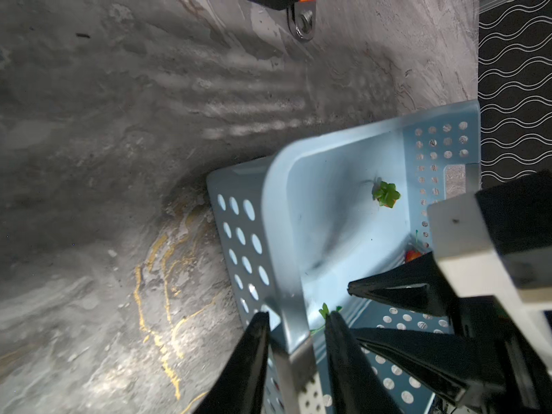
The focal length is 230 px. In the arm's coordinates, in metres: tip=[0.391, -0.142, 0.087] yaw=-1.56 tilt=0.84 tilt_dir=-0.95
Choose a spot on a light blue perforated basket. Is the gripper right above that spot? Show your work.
Light blue perforated basket: at (308, 236)
Going straight down, the gripper lands at: (301, 329)
Error right in the picture ≈ 0.075 m
Error up in the picture ≈ 0.017 m
Picture right, in the arm's axes = (cos(yaw), sin(yaw)) = (cos(-1.56), sin(-1.56)) = (0.011, -1.000)
Picture up, in the arm's axes = (-sin(yaw), cos(yaw)) = (1.000, 0.011)
Move = error right * picture right + error up * picture up = 0.075 * (0.011, -1.000) + 0.017 * (1.000, 0.011) = (0.018, -0.075) m
New position = tip + move = (0.391, -0.142) + (0.018, -0.075) = (0.409, -0.217) m
Length of the move = sqrt(0.018^2 + (-0.075)^2) = 0.077 m
Lined up (within 0.02 m)? 0.077 >= 0.02, so no
